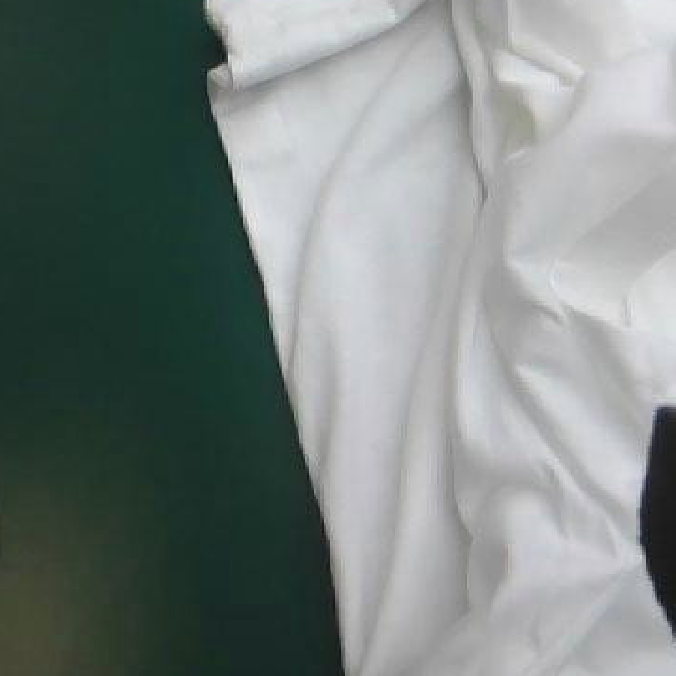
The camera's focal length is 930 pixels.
How far ahead along the tool axis is the white cloth at pixel column 548, row 136 from the TCP? -> About 175 mm
Which way is the white cloth at pixel column 548, row 136, left or right of the gripper jaws? -> Right
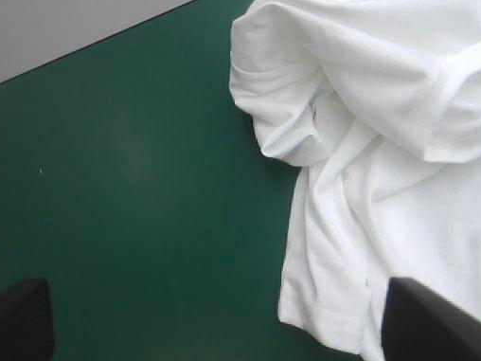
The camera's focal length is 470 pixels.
How far ahead along the tool axis is the white cloth at pixel column 388, row 96 from the TCP? -> About 231 mm
Which way is the white cloth at pixel column 388, row 96, left or right of the gripper jaws? -> Right
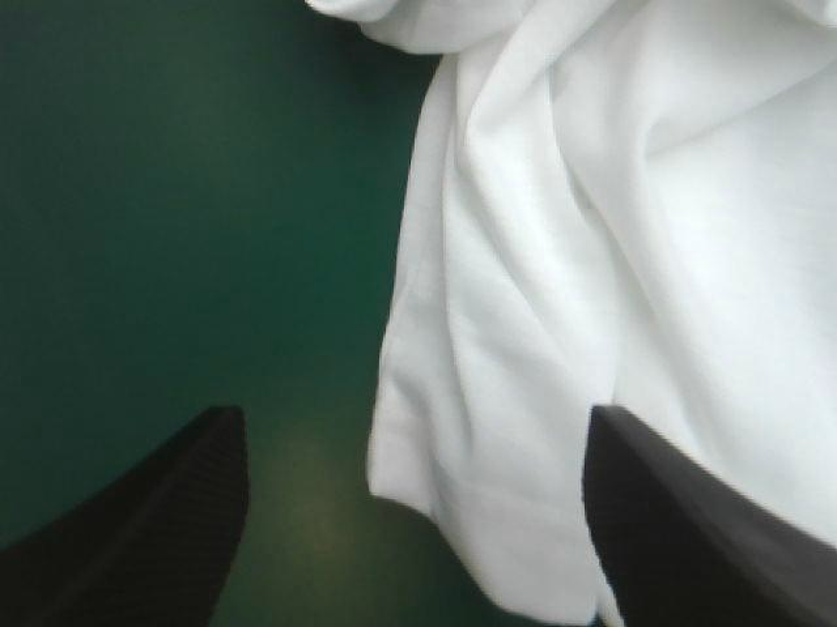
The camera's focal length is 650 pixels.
How far ahead along the tool axis is the white cloth at pixel column 620, row 221 from the TCP? -> About 63 mm
Which way is the white cloth at pixel column 620, row 221, left or right of the gripper jaws? -> Right
